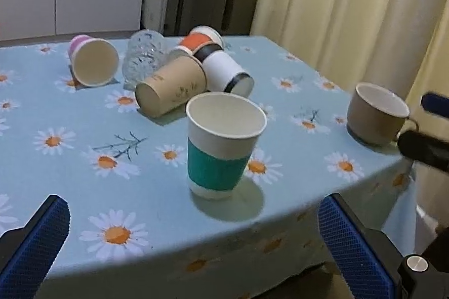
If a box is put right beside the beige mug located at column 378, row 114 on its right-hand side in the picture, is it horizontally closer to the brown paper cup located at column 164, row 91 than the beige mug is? no
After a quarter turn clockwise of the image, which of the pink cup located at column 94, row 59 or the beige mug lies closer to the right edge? the pink cup
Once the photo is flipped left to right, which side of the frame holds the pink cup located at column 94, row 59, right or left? right
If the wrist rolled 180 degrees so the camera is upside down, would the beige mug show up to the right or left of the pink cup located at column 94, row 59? left
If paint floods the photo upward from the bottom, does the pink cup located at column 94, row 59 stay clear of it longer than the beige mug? yes
